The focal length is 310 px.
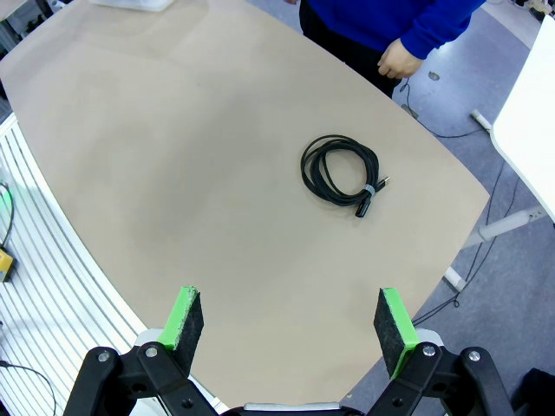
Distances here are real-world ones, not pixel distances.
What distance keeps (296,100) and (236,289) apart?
351 mm

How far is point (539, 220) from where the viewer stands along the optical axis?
146.0 cm

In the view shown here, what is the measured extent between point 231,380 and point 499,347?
1558 mm

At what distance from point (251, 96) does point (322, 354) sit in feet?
1.511

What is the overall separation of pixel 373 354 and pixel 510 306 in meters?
1.437

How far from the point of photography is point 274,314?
45.2 centimetres

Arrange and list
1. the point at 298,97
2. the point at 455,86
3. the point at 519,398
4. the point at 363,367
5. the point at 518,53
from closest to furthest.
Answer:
the point at 363,367 → the point at 298,97 → the point at 519,398 → the point at 455,86 → the point at 518,53

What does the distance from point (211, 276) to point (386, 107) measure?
17.61 inches

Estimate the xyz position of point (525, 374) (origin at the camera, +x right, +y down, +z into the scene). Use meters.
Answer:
(1.412, 0.914, 1.209)

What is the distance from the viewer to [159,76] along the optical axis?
561 mm

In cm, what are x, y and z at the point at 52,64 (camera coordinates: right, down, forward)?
(-56.3, -37.6, 57.2)

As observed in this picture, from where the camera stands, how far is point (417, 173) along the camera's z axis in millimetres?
527

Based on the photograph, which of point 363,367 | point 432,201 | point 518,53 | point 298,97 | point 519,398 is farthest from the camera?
point 518,53

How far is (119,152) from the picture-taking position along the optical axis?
511 millimetres

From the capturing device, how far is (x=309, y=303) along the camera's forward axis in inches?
18.03

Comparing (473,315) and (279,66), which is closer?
(279,66)

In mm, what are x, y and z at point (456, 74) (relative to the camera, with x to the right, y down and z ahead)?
(1209, -948, 1735)

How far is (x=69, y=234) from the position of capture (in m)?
0.605

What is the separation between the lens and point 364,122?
550 mm

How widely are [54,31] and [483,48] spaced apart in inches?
106.45

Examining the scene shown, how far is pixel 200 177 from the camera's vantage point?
50.4cm

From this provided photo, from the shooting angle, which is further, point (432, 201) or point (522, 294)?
point (522, 294)
